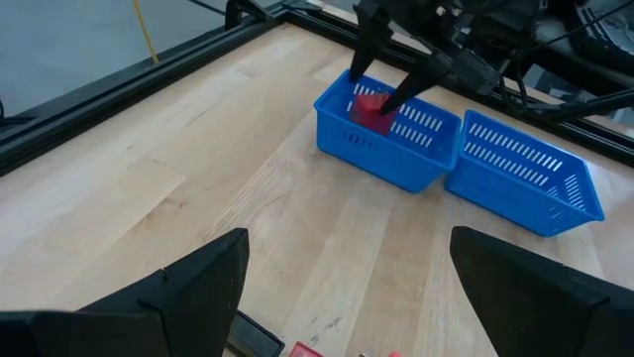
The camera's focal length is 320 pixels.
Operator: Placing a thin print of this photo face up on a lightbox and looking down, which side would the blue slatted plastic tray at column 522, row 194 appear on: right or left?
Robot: right
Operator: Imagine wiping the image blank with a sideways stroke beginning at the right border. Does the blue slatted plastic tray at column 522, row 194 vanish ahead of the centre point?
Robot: yes
